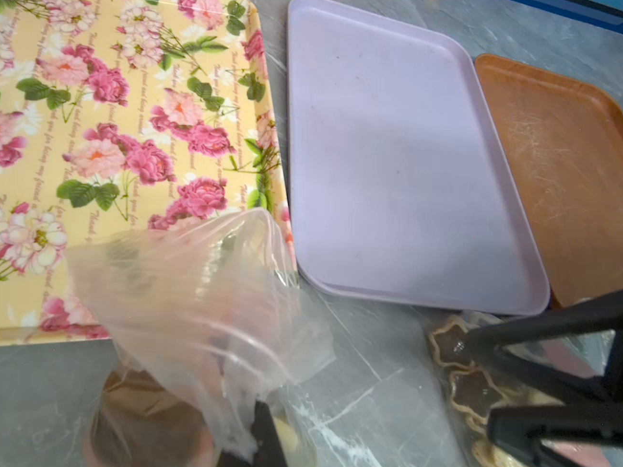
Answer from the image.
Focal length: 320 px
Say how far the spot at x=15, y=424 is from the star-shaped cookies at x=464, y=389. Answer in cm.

About 25.6 cm apart.

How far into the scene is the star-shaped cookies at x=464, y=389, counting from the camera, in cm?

22.5 cm from the camera.

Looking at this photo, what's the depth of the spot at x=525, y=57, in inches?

Approximately 19.3 in.

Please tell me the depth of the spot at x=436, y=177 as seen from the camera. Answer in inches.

Its depth is about 12.6 in.

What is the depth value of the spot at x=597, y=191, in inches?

Somewhere near 16.0 in.

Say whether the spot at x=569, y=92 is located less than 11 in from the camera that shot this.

no

